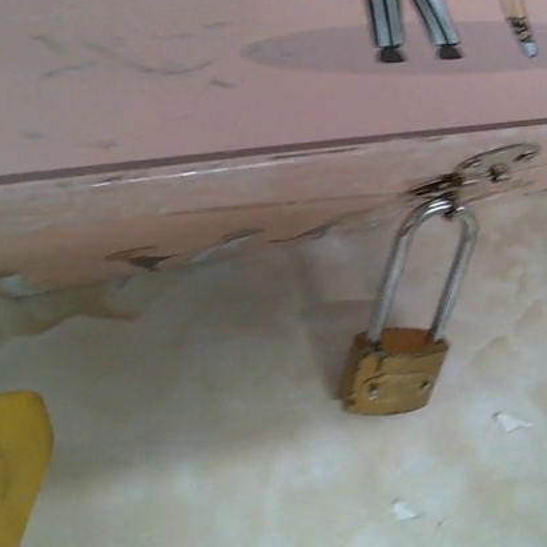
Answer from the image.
Query: Which vertical line of a 3x3 composition grid lies closer to the padlock near x=395, y=371: left or right?
Result: Right.
Query: Is the pixel column number of the padlock near x=395, y=371 higher than that of the image's centre column?
Result: Yes.
